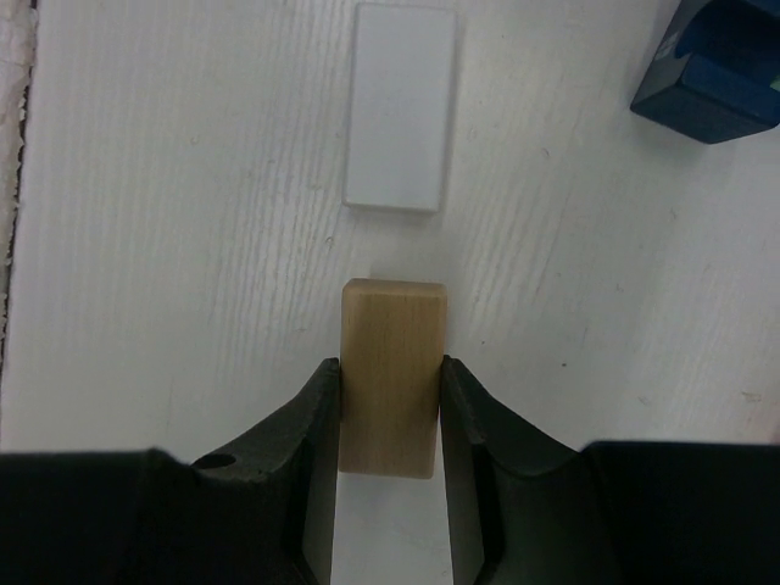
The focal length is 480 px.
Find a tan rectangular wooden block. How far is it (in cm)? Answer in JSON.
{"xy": [394, 322], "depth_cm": 13.5}
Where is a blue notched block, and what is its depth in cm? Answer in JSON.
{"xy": [711, 85], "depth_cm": 12.3}
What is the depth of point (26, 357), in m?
0.168
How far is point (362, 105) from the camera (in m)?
0.144
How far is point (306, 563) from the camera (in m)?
0.068
